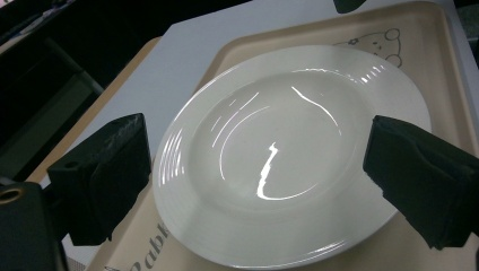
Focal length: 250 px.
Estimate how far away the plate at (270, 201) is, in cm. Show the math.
Real size ~ 19.8 cm
Opposite edges: (154, 196), (428, 118)
Apparent size = sqrt((428 - 154)**2 + (196 - 118)**2) = 285 px
Distance = focal length * real size / apparent size = 250 * 19.8 / 285 = 17.4 cm
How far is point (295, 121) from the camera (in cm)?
23.7
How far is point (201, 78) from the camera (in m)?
0.34
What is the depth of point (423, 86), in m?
0.20
